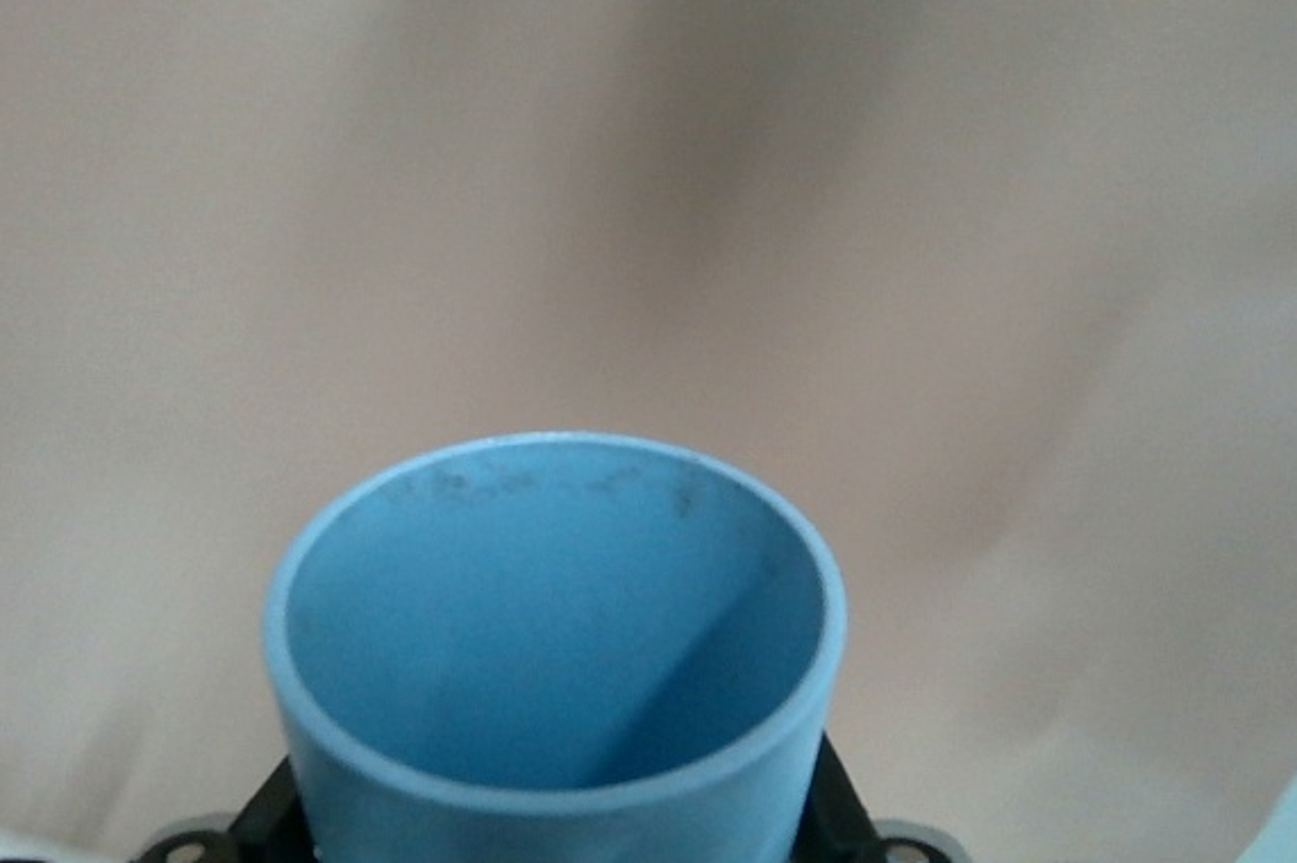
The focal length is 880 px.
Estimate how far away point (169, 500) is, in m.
0.398
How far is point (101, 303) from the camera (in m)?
0.371
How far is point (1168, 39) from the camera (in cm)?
45.2
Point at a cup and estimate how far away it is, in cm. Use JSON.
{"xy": [553, 648], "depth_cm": 16.0}
